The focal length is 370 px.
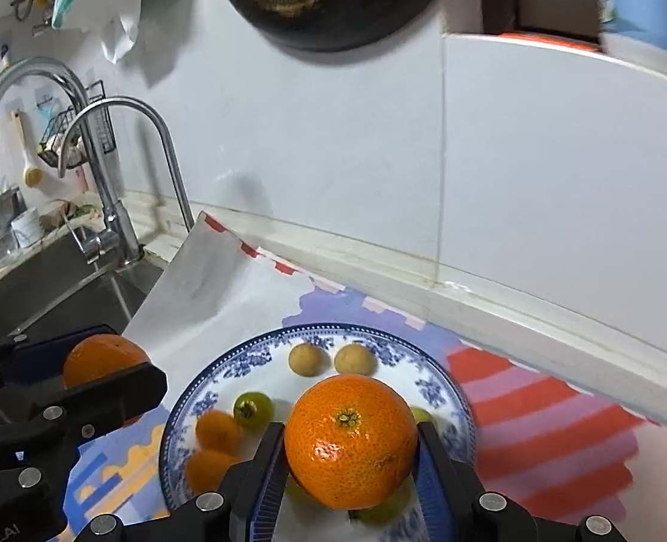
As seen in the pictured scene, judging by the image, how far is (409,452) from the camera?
95 millimetres

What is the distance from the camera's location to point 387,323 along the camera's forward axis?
31.4 cm

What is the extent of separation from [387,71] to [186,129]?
1.008ft

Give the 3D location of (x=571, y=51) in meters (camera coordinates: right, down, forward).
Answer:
(0.135, -0.138, 0.157)

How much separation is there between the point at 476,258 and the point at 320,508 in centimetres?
21.2

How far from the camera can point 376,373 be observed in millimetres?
273

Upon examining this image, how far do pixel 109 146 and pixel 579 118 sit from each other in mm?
762

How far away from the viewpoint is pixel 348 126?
292 millimetres

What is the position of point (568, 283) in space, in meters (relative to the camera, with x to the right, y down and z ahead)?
(0.168, 0.003, 0.228)

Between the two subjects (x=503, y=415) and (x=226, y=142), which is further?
(x=226, y=142)

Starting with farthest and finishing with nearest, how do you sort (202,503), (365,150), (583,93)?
1. (365,150)
2. (583,93)
3. (202,503)

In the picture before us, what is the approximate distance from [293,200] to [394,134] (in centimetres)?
14.3

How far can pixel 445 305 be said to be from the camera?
296 mm

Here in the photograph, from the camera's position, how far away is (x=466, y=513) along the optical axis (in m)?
0.066

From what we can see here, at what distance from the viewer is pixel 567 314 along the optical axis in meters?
0.237

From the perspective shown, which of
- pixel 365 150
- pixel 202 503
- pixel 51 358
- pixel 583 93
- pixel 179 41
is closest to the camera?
pixel 202 503

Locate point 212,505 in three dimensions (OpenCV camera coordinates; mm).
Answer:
(-29, 53, 69)

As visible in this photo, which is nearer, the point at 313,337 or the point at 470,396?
the point at 470,396

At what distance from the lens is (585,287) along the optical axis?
0.220m

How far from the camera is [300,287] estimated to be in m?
0.368

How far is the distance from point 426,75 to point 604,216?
0.151 metres

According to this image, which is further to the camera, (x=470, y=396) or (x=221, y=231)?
(x=221, y=231)

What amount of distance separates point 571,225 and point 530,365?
0.118 metres
